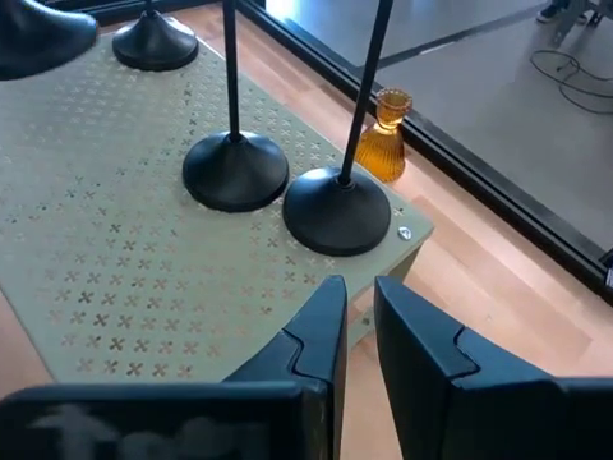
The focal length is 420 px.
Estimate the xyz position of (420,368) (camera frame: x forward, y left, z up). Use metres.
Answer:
(0.072, -0.020, -0.024)

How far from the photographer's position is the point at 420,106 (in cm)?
213.8

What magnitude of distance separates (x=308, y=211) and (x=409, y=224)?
0.070 metres

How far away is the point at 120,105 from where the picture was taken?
31.2 centimetres

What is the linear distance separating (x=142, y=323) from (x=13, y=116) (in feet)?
0.627

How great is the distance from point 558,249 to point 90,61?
481 mm

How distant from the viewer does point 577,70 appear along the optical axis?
8.269 feet

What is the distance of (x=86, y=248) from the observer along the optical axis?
236 millimetres

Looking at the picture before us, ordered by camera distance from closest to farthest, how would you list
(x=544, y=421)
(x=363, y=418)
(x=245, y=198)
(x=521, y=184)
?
1. (x=544, y=421)
2. (x=245, y=198)
3. (x=363, y=418)
4. (x=521, y=184)

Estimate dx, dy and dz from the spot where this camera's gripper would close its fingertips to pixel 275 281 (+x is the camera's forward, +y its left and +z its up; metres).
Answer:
(0.126, 0.033, -0.011)

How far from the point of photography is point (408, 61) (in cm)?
239.9

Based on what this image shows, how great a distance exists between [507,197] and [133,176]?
0.397m

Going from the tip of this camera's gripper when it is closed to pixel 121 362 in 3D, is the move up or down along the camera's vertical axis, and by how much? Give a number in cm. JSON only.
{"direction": "down", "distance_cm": 4.4}

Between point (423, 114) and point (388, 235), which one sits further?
point (423, 114)

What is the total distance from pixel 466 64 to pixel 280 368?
2778mm

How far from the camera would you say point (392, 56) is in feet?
7.948

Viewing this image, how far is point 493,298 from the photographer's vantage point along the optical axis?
40.2 cm

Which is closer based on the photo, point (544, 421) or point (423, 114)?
point (544, 421)

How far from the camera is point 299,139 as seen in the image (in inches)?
12.09

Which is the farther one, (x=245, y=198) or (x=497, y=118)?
(x=497, y=118)

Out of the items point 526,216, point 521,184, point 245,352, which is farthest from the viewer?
point 521,184

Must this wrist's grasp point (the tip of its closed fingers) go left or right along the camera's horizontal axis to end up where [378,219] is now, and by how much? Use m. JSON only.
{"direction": "right", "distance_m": 0.028}

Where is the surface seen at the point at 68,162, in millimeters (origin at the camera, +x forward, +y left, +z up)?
(273, 152, 43)

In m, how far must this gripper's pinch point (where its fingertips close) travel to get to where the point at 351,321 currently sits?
0.274

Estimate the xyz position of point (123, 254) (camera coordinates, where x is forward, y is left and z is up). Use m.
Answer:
(0.236, 0.101, -0.014)

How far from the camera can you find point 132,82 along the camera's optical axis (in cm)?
33.0

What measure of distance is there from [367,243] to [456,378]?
18.8 cm
